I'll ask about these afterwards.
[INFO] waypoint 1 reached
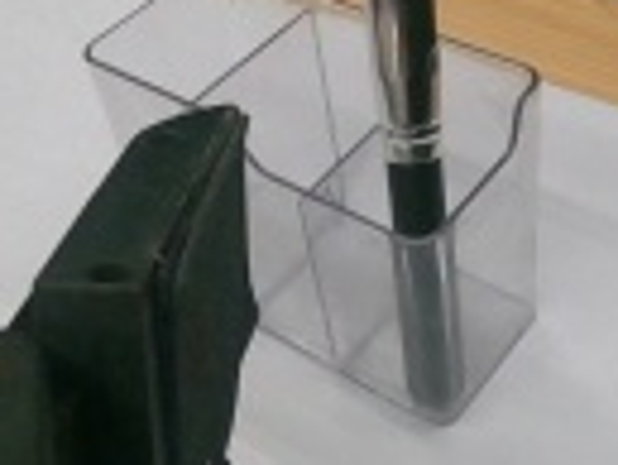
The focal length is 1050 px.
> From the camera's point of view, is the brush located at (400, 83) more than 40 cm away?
No
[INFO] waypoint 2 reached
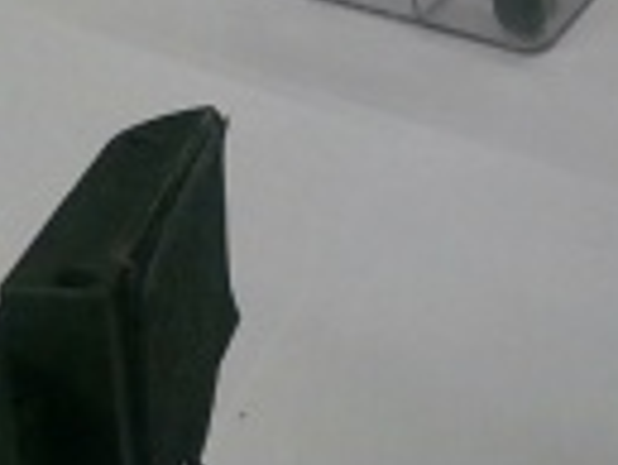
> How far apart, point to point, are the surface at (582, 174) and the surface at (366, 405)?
The surface at (582, 174) and the surface at (366, 405) sit about 8.1 cm from each other.
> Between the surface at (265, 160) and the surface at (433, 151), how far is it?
Measured point to point, the surface at (433, 151) and the surface at (265, 160) are 4.7 cm apart.
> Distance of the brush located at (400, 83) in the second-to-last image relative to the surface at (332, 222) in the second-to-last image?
Between the surface at (332, 222) in the second-to-last image and the brush located at (400, 83) in the second-to-last image, the distance is 4.5 cm.
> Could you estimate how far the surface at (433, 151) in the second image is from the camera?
The distance from the camera to the surface at (433, 151) in the second image is 27.6 cm.
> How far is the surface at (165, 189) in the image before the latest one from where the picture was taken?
The z-distance from the camera to the surface at (165, 189) in the image before the latest one is 8.7 cm.
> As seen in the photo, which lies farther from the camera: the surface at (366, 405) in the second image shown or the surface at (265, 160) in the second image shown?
From the camera's viewpoint, the farther of the surface at (366, 405) in the second image shown and the surface at (265, 160) in the second image shown is the surface at (265, 160) in the second image shown.
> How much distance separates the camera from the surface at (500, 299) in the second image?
From the lens, the surface at (500, 299) in the second image is about 23.7 cm away.
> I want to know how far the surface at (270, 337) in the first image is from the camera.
Looking through the camera, the surface at (270, 337) in the first image is about 36.4 cm away.
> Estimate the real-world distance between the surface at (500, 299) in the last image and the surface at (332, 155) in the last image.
Straight-line distance, the surface at (500, 299) in the last image to the surface at (332, 155) in the last image: 7.1 cm.
